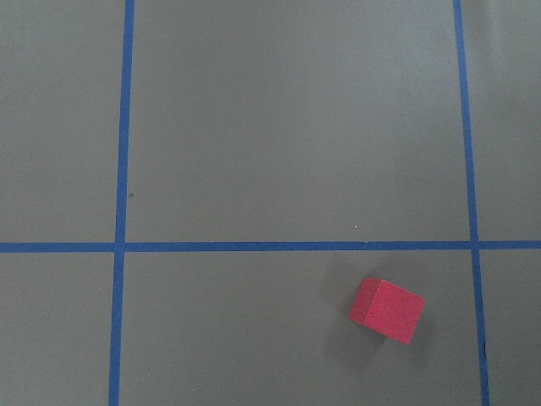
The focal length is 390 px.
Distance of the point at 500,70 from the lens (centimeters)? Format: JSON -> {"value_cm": 49.3}
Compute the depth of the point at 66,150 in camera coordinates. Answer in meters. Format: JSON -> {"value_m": 0.413}
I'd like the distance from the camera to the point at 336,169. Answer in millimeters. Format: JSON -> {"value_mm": 450}
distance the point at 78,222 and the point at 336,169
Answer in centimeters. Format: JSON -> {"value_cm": 28.4}
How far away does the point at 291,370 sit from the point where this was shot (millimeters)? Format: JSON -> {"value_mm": 419}
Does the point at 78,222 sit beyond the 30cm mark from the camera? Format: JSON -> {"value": true}
